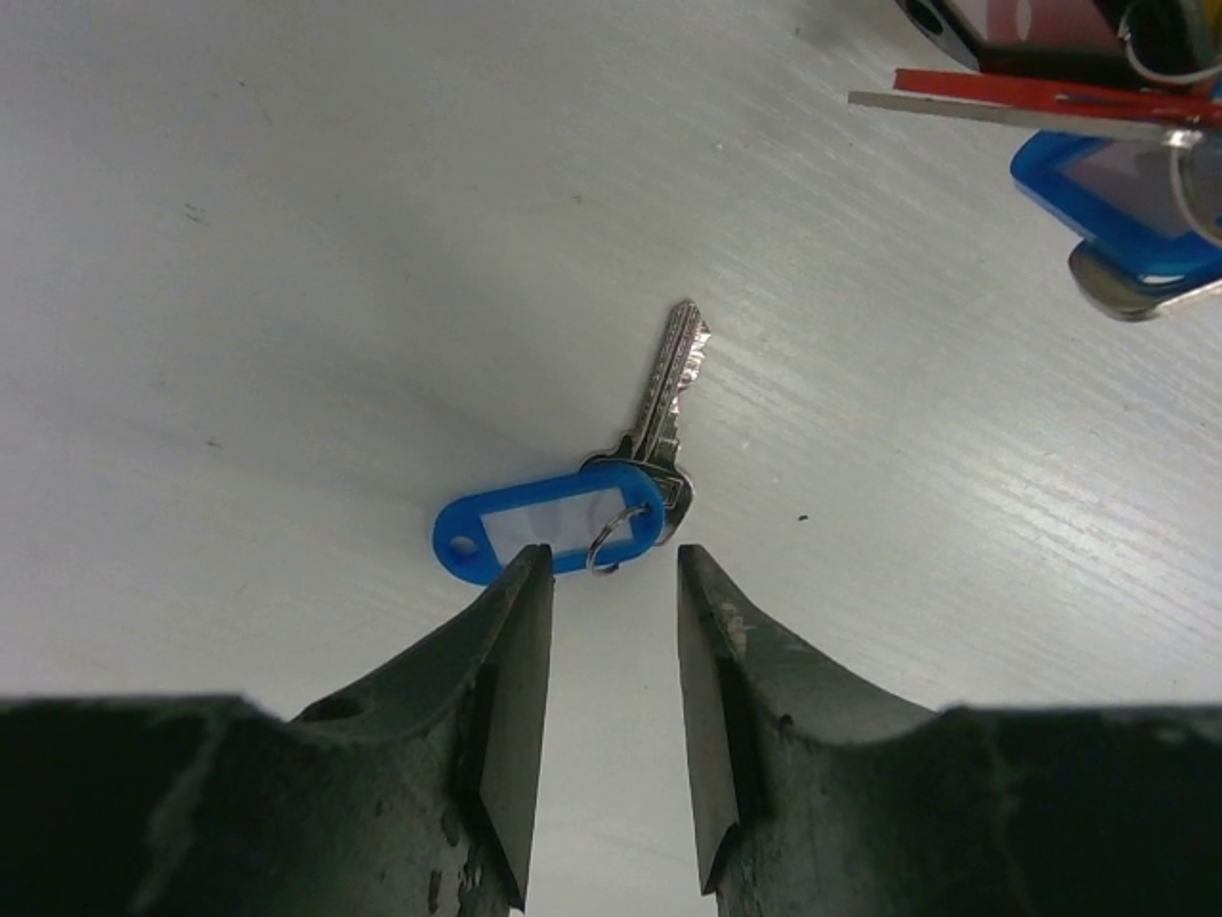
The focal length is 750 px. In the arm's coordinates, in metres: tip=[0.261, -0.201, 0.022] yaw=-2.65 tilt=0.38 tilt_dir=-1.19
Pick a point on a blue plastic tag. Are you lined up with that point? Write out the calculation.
Blue plastic tag: at (482, 530)
Going straight down, the gripper lands at: (609, 528)
Offset right in the picture ≈ -0.025 m
Offset up in the picture ≈ 0.001 m
Picture right, in the arm's axes = (cos(yaw), sin(yaw)) = (cos(-2.65), sin(-2.65)) = (-0.882, -0.472)
Picture up, in the arm's axes = (-sin(yaw), cos(yaw)) = (0.472, -0.882)
Move = offset right × picture right + offset up × picture up = -0.025 × (-0.882, -0.472) + 0.001 × (0.472, -0.882) = (0.023, 0.011) m
Goal = tip + move = (0.261, -0.201) + (0.023, 0.011) = (0.284, -0.190) m
Distance to move = √(0.023² + 0.011²) = 0.025 m
Lined up (within 0.02 m)? 0.025 ≥ 0.02, so no
